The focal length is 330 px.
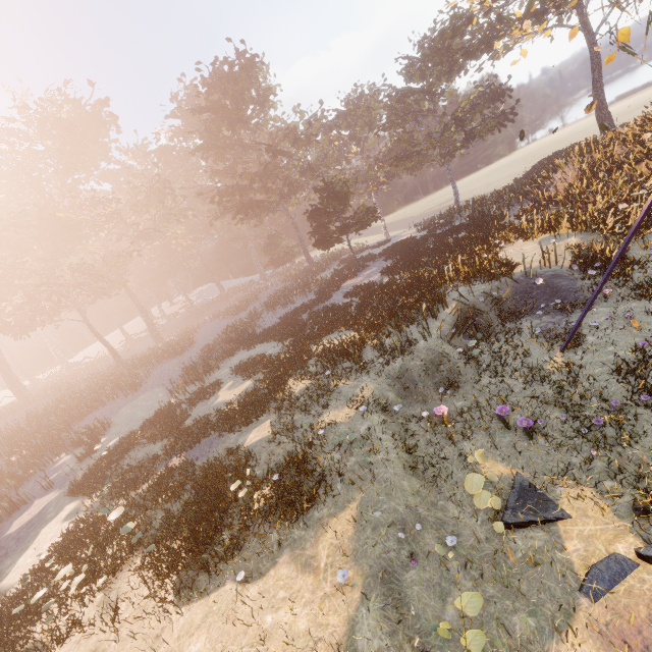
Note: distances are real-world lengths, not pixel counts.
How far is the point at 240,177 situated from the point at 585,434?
39071 mm

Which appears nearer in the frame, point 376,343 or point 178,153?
point 376,343

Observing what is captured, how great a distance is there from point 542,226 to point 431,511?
17.6 meters

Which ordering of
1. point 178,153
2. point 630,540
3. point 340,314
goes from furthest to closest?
point 178,153
point 340,314
point 630,540

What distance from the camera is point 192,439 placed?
15492 millimetres

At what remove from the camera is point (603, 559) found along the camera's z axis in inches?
223

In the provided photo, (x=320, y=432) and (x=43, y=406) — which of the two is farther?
(x=43, y=406)

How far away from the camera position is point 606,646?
4848 mm

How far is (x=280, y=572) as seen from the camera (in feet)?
23.9

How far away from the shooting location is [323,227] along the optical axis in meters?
30.2

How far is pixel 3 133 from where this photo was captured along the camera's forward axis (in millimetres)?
44000

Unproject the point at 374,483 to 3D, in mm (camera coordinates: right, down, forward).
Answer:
(1216, 3957, 8195)

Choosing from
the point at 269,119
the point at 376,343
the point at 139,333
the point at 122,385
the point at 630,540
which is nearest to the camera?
the point at 630,540

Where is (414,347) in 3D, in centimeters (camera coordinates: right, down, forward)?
(364, 90, 1345)

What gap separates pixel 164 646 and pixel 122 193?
250 ft

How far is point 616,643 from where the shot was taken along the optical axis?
190 inches

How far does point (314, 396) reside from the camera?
13.2m

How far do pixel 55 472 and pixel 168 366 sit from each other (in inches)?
625

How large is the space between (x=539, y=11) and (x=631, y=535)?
128 ft

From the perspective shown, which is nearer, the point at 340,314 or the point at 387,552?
the point at 387,552

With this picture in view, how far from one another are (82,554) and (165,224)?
161ft

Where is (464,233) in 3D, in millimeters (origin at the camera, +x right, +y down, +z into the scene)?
(10758, -7185, 25406)

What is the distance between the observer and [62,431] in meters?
26.6
